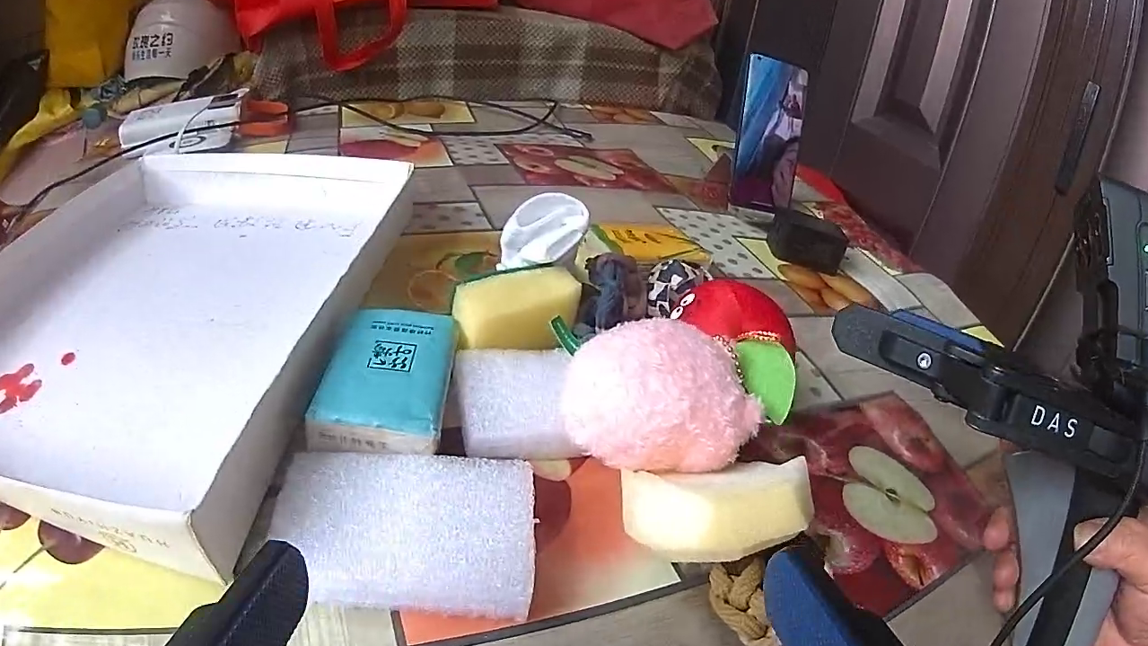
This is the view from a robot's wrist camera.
**Question:** When a scanner sweeps this picture from top to bottom, does it reach the yellow sponge earlier than the cream sponge wedge?
**Answer:** yes

**Question:** A curtain drawn across the picture starting from the right side would cover which first, the teal tissue pack or the fuzzy pink plush?
**Answer:** the fuzzy pink plush

**Question:** To get the fuzzy pink plush sliding toward the teal tissue pack, which side of it do I hit, right or left, camera view?
**Answer:** right

**Question:** Would cropping away the right half of this picture keep the part of the white shallow box at (x=121, y=334) in view?
**Answer:** yes

**Question:** In a pixel editor, which arrow, left or right, would you hold to drag a marker placed on the cream sponge wedge over to the white foam block at (x=408, y=536)?
**Answer:** left

**Question:** If the picture were mirrored vertically, on which side of the yellow sponge would the cream sponge wedge show up, left or right?
**Answer:** right

